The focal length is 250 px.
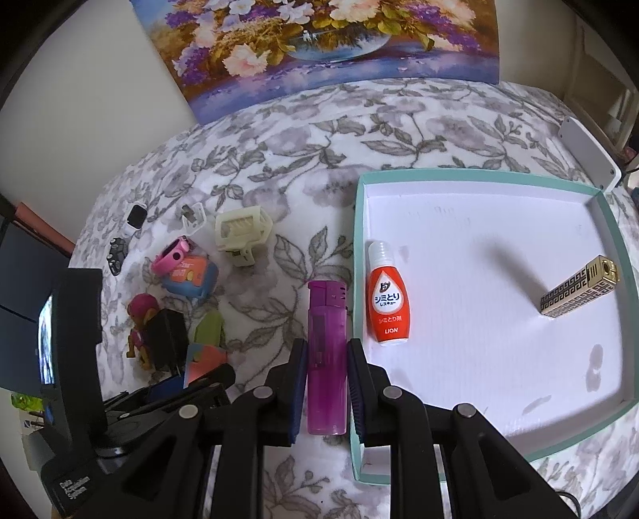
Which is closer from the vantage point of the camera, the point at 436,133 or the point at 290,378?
the point at 290,378

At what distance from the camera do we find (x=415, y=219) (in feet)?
0.638

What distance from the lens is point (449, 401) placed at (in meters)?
0.140

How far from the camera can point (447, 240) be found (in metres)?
0.180

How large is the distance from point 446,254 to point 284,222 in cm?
14.9

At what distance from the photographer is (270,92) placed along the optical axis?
336 millimetres

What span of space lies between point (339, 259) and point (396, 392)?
139mm

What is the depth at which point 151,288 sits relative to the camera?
0.254 metres

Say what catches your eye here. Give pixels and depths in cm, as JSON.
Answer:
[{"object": "purple lighter", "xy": [325, 359], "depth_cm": 11.4}]

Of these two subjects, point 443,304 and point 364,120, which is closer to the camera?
point 443,304

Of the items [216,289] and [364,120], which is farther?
[364,120]

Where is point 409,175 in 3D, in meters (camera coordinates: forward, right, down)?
(0.185, 0.072, -0.089)

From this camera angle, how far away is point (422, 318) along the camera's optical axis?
16.6 centimetres

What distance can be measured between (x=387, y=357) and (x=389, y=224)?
0.108m

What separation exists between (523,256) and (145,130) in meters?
0.769

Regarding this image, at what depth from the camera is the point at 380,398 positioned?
0.246 feet

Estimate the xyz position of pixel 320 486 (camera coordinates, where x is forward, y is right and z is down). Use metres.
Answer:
(0.139, -0.002, 0.157)

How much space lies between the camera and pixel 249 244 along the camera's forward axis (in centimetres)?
21.0
